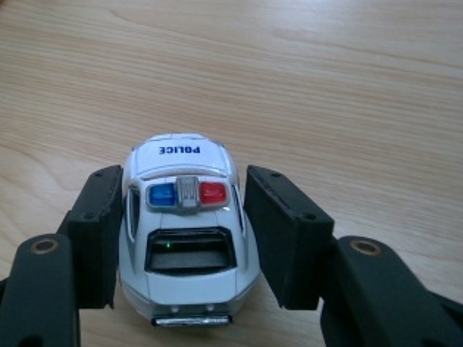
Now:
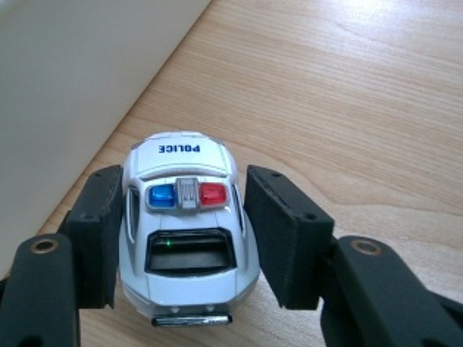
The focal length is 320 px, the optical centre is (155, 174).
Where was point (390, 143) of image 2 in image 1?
[130, 124]
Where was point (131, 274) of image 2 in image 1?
moved
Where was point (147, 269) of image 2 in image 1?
moved
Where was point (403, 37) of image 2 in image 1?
[167, 18]
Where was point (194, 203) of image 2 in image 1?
moved
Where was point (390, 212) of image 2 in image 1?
hidden
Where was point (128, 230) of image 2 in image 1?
moved
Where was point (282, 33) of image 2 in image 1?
[60, 26]
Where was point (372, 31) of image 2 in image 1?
[141, 15]
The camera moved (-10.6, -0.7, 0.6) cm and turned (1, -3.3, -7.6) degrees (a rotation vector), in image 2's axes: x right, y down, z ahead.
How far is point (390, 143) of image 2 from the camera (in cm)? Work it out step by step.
Match in image 1: (130, 124)
Lens distortion: small
With the camera's turn undone = (130, 124) rotated by (-1, 3.3, 7.6) degrees = (155, 128)
Disparity in x = 155 − 390 = -235 px
Pixels from centre = 155 − 155 = 0 px
Depth = (focal length × move right − pixels from centre × move ahead) / disparity = (320 × (-10.6) − 0 × 0.6) / (-235) = (-3392 − 0) / (-235) = -3392 / (-235) = 14.4 cm
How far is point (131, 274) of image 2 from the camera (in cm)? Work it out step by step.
Match in image 1: it moved, so can't triangulate
Depth by eye ≈ 7.6 cm
